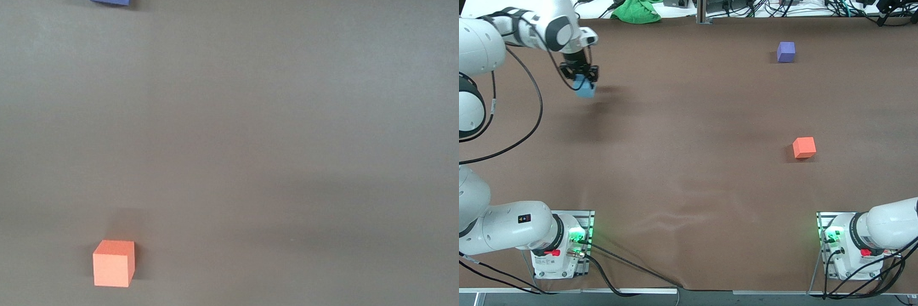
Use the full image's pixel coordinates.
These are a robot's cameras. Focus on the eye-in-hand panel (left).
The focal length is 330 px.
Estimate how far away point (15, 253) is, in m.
0.627
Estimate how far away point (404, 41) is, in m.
0.505
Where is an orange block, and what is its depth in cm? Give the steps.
Location: (113, 264)
Endpoints: (114, 240), (114, 287)
Size in pixels = 287 - 240 = 47 px
True size: about 8.5 cm
Depth = focal length * true size / size in pixels = 330 * 8.5 / 47 = 59.7 cm
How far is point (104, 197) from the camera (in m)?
0.590
